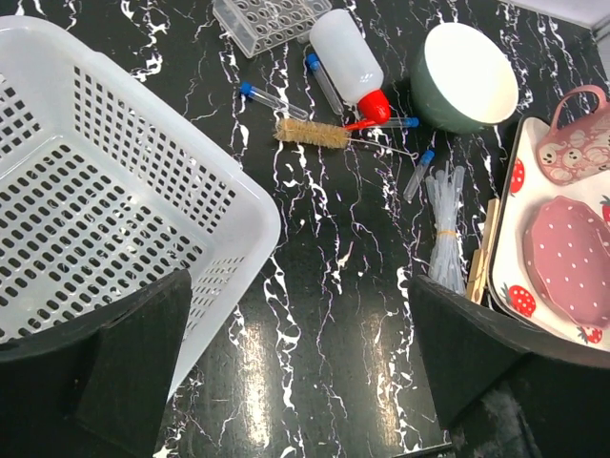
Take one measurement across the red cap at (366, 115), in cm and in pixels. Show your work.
Physical span: about 3.6 cm
Endpoints: (363, 97), (369, 126)
Span in the image = sqrt((369 - 363)^2 + (126 - 97)^2) = 30 px
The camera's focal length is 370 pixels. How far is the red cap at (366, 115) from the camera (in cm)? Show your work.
Depth = focal length * physical span / span in the image = 370 * 3.6 / 30 = 44.4 cm
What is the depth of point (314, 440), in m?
0.367
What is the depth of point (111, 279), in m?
0.337
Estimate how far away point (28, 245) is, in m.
0.322
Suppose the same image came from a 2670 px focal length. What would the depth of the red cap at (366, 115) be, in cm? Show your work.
Depth = focal length * physical span / span in the image = 2670 * 3.6 / 30 = 320.4 cm
